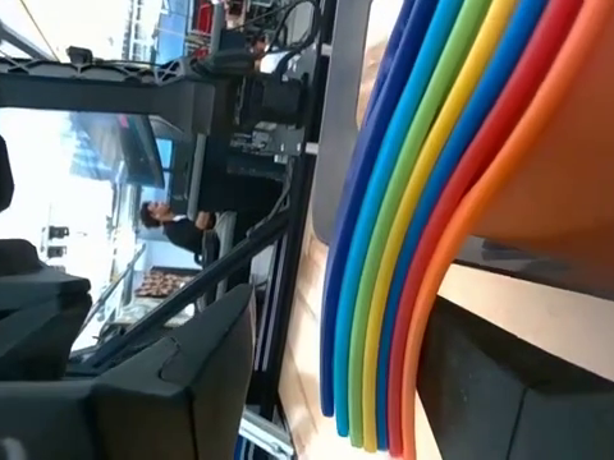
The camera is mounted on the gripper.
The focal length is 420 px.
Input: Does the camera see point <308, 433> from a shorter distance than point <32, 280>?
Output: No
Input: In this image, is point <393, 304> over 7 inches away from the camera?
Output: No
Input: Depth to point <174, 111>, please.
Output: 17.9 inches
